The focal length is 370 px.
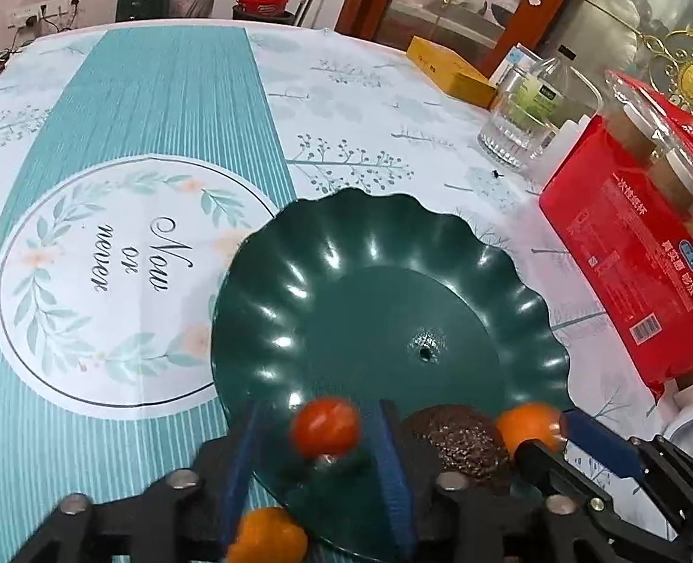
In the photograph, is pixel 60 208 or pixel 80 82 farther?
pixel 80 82

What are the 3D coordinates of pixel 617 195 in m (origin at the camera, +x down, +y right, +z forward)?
(-0.099, 0.292, 0.311)

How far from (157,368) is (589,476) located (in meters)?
0.318

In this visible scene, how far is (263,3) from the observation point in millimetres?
1115

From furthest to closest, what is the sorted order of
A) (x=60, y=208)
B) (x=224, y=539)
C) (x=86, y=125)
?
(x=86, y=125), (x=60, y=208), (x=224, y=539)

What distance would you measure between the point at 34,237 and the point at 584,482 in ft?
1.089

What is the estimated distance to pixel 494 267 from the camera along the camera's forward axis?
0.274 metres

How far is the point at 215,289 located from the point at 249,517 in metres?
0.128

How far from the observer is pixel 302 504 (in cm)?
13.3

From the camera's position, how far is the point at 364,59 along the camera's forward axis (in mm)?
534

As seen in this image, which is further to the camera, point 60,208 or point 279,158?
point 279,158

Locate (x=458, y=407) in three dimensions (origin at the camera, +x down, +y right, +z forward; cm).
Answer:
(5.5, 5.1, 15.2)

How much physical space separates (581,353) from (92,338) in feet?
1.259

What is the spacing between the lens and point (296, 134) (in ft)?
1.072

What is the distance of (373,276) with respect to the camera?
9.58 inches

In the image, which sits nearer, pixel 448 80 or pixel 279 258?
pixel 279 258

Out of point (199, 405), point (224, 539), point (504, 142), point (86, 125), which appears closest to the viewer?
point (224, 539)

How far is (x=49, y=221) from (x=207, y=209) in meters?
0.116

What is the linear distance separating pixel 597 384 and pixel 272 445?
302mm

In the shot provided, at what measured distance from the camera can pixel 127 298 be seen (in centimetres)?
18.2

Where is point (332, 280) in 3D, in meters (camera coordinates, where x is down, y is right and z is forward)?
(-0.001, -0.009, 0.229)

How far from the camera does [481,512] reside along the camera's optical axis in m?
0.062

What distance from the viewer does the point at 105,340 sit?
0.164 m
